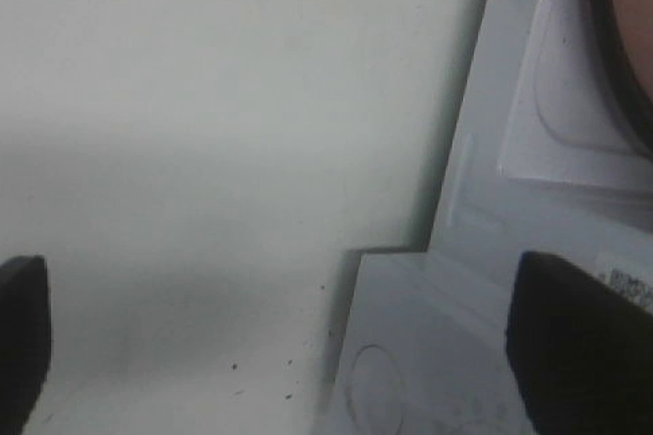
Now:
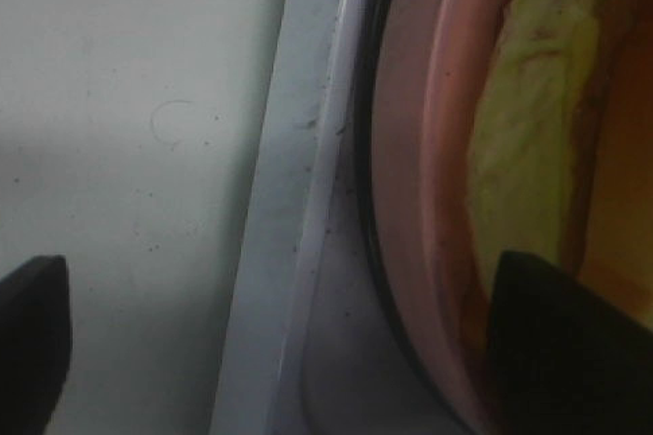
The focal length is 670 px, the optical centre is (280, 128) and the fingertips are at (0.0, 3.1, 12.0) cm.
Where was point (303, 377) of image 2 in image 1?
[535, 82]
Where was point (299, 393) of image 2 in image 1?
[533, 94]
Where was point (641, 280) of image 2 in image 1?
out of view
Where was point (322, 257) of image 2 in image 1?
out of view
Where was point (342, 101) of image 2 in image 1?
out of view
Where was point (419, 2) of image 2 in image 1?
out of view
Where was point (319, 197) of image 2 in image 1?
out of view
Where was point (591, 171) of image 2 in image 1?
out of view
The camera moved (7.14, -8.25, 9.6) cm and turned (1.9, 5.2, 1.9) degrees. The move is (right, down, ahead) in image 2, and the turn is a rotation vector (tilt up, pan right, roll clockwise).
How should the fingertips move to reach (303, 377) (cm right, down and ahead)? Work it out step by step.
In image 1: (535, 82)
Lens distortion: small
Corrected for the turn = (535, 82) rotated by (-1.9, -5.2, -1.9) degrees = (466, 98)
Disparity in y = 98 - 377 = -279 px
Pixels from centre = 98 - 128 = -30 px
Depth = (focal length × move down - pixels from centre × move ahead) / disparity = (670 × (-8.25) - (-30) × 9.6) / (-279) = (-5527.5 - (-288)) / (-279) = -5239.5 / (-279) = 18.8 cm
Right of the camera = (x - centre x) × depth / focal length = (303 - 280) × 18.8 / 670 = 0.6 cm
Down from the camera = (y - centre y) × depth / focal length = (377 - 128) × 18.8 / 670 = 7.0 cm
From the fingertips = (right, down, depth) - fingertips = (0.6, 7.0, 18.8) - (0.0, 3.1, 12.0) = (0.6, 3.9, 6.8) cm
Between the fingers? no
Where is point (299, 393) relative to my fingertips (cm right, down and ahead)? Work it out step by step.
In image 1: (533, 94)
Lens distortion: small
Corrected for the turn = (533, 94) rotated by (-1.9, -5.2, -1.9) degrees = (465, 110)
Disparity in y = 110 - 393 = -283 px
Pixels from centre = 110 - 128 = -18 px
Depth = (focal length × move down - pixels from centre × move ahead) / disparity = (670 × (-8.25) - (-18) × 9.6) / (-283) = (-5527.5 - (-172.8)) / (-283) = -5354.7 / (-283) = 18.9 cm
Right of the camera = (x - centre x) × depth / focal length = (299 - 280) × 18.9 / 670 = 0.5 cm
Down from the camera = (y - centre y) × depth / focal length = (393 - 128) × 18.9 / 670 = 7.5 cm
From the fingertips = (right, down, depth) - fingertips = (0.5, 7.5, 18.9) - (0.0, 3.1, 12.0) = (0.5, 4.4, 6.9) cm
Between the fingers? no
